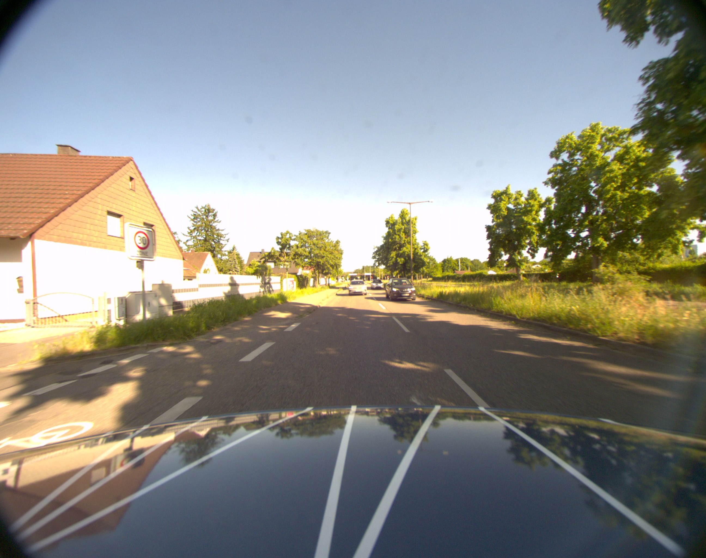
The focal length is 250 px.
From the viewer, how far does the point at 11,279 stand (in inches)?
347

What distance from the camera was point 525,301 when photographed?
32.5 ft

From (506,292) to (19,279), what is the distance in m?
19.4

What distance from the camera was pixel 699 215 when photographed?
384cm

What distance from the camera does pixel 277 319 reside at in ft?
35.7

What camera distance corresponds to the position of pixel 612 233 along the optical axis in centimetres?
2435

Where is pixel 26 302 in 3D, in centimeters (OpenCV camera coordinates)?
(-1116, 70, 845)

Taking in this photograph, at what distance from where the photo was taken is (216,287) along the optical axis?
15.3 meters

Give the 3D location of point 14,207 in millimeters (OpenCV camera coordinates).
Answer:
(-12618, -2737, 9194)

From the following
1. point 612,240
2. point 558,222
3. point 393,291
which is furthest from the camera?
point 558,222

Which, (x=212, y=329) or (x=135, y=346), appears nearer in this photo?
(x=135, y=346)

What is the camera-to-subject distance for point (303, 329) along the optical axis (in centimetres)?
883

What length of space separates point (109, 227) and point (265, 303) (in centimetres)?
787

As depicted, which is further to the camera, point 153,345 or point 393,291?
point 393,291

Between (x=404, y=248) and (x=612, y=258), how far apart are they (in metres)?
21.7

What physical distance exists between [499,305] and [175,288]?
14443 mm

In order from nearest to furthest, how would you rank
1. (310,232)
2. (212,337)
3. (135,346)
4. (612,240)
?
(135,346) < (212,337) < (612,240) < (310,232)

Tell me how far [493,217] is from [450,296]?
2664cm

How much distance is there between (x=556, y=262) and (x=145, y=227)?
3587 centimetres

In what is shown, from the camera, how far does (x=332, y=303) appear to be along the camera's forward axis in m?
17.8

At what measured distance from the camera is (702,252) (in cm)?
2618

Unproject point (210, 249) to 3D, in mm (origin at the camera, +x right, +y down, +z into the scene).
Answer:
(-37421, -8421, 64590)

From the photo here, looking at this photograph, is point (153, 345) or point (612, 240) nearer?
point (153, 345)
